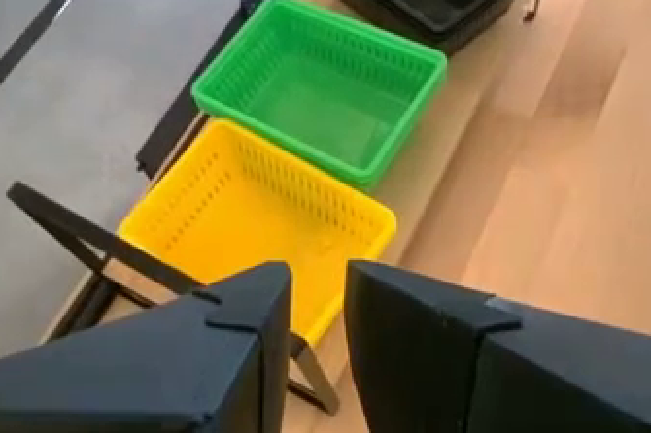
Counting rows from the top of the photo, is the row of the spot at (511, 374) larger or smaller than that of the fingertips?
larger
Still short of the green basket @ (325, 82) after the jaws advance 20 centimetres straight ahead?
yep
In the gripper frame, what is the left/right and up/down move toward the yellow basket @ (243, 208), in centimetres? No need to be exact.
left: 2 centimetres, then down: 13 centimetres
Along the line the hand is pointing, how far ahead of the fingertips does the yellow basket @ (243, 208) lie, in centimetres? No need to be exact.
38 centimetres
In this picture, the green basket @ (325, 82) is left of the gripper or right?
right
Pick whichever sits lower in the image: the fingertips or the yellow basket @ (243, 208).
the fingertips
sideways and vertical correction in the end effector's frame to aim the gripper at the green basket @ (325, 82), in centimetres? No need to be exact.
right: 4 centimetres, then down: 4 centimetres
